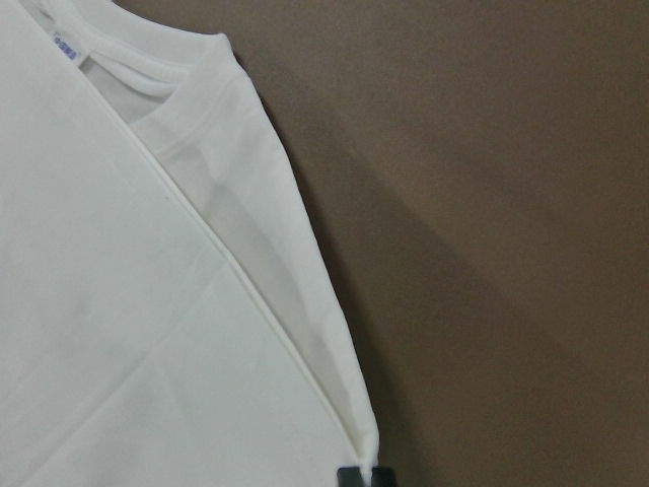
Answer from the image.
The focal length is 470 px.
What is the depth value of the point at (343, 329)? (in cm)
~17 centimetres
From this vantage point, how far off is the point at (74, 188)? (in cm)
~25 centimetres
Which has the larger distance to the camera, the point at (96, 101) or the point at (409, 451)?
The point at (96, 101)
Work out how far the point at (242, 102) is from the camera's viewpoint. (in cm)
~23 centimetres
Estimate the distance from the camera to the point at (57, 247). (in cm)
~25 centimetres
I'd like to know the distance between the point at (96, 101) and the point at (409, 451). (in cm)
~23 centimetres
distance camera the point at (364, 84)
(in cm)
~21 centimetres
